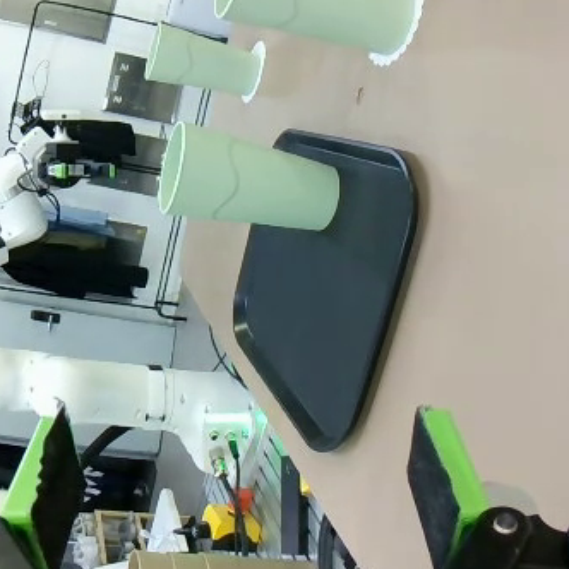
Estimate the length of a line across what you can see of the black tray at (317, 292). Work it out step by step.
Physical size: about 26.5 cm
Opposite edges: (285, 411), (356, 142)
Size in pixels = sqrt((356 - 285)^2 + (411 - 142)^2) = 278 px
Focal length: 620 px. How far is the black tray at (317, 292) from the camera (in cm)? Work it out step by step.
Distance = focal length * physical size / size in pixels = 620 * 26.5 / 278 = 59.1 cm
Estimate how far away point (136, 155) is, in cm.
416.6
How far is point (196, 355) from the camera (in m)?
4.016
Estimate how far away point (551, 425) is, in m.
0.296
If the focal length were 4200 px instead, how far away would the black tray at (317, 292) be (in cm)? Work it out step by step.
Distance = focal length * physical size / size in pixels = 4200 * 26.5 / 278 = 400.4 cm
